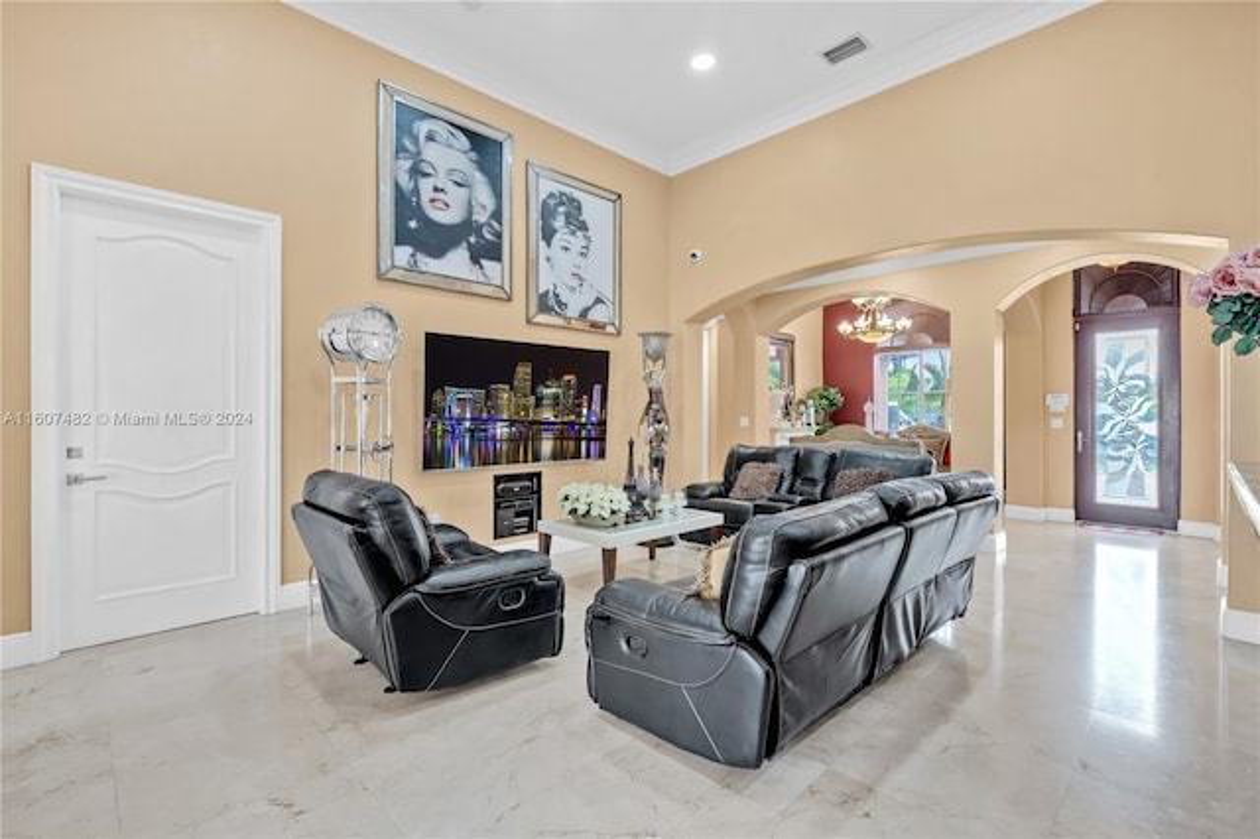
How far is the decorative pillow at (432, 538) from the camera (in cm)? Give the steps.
Endpoints: (415, 503), (438, 564)
True size ≈ 29.7 cm
Size in pixels = √((438 − 415)² + (564 − 503)²) = 65 px
Focal length ≈ 620 px
Distance from the camera = focal length × true size / size in pixels = 620 × 29.7 / 65 = 283.3 cm
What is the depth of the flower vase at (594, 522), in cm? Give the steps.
Endpoints: (572, 520), (622, 522)
True size ≈ 33.8 cm
Size in pixels = √((622 − 572)² + (522 − 520)²) = 50 px
Distance from the camera = focal length × true size / size in pixels = 620 × 33.8 / 50 = 419.1 cm
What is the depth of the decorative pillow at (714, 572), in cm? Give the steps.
Endpoints: (725, 536), (708, 600)
True size ≈ 24.8 cm
Size in pixels = √((725 − 708)² + (600 − 536)²) = 66 px
Distance from the camera = focal length × true size / size in pixels = 620 × 24.8 / 66 = 233.0 cm
